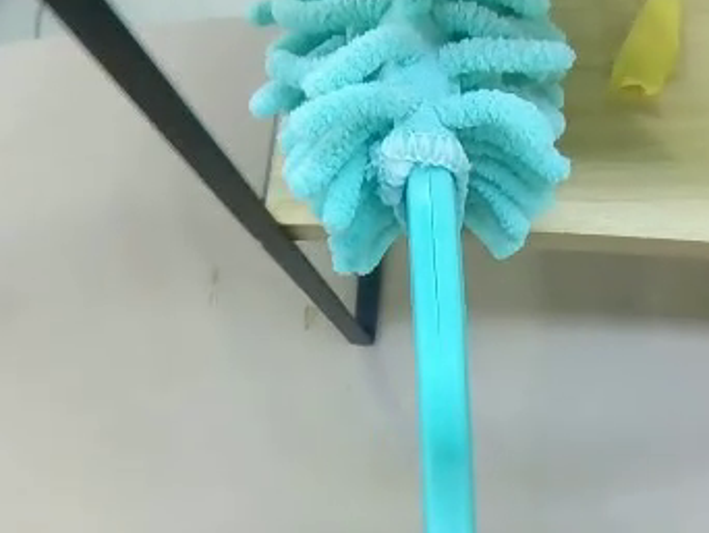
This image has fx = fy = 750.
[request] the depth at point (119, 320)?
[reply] about 0.410 metres
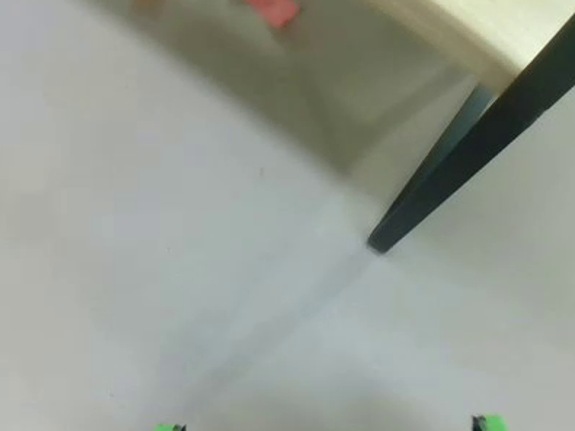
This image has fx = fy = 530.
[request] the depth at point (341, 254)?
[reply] about 0.273 metres
